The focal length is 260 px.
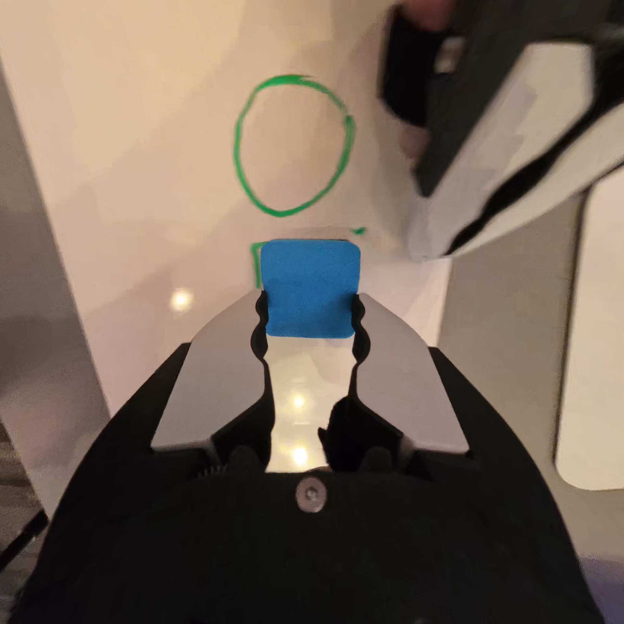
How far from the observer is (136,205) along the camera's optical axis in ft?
0.48

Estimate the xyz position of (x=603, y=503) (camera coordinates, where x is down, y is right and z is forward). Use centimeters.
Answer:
(14.5, 22.0, 19.8)

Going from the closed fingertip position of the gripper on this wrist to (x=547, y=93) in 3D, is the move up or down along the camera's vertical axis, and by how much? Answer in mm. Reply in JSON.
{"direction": "up", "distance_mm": 43}

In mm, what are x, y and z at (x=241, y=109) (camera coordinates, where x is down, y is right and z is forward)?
(-100, -35, 129)

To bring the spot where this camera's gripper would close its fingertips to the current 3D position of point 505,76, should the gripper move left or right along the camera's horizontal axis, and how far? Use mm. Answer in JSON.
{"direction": "right", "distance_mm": 43}

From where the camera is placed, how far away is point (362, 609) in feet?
0.12

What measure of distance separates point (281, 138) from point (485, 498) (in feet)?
0.51

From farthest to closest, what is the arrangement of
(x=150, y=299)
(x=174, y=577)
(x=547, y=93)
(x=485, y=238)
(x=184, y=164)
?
1. (x=150, y=299)
2. (x=184, y=164)
3. (x=485, y=238)
4. (x=547, y=93)
5. (x=174, y=577)

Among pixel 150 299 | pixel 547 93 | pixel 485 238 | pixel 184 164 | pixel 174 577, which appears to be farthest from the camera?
pixel 150 299

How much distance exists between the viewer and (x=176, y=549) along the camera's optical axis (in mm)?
43

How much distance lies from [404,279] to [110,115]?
177mm

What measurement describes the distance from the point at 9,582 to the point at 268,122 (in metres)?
3.04

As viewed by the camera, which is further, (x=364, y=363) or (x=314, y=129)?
(x=314, y=129)

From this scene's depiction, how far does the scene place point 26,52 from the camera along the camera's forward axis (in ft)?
0.41

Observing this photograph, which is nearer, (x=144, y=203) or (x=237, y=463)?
(x=237, y=463)

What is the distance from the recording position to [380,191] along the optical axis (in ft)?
0.45

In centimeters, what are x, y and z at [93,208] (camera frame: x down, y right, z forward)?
(-5.8, -12.4, 14.8)

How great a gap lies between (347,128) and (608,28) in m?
0.09

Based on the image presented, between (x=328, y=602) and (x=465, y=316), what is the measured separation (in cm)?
15.4

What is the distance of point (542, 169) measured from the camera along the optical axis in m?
0.09

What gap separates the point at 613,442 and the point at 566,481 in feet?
0.14

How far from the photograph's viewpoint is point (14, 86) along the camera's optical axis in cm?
13.1

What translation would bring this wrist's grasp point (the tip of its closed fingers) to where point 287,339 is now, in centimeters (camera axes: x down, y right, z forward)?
(2.6, -1.5, 2.4)

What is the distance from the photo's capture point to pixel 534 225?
0.14 m

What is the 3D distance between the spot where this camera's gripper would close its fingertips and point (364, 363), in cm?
6.7

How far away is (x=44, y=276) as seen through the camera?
6.42 inches

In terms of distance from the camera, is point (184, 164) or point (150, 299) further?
point (150, 299)
